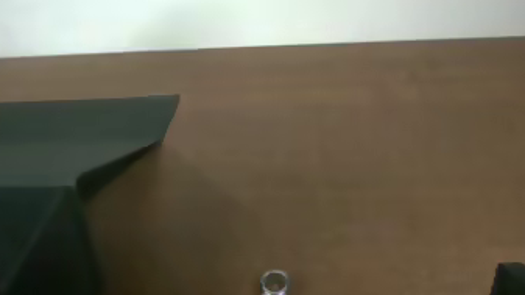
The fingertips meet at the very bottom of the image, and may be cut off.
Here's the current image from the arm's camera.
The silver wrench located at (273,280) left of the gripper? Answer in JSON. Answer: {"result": false}
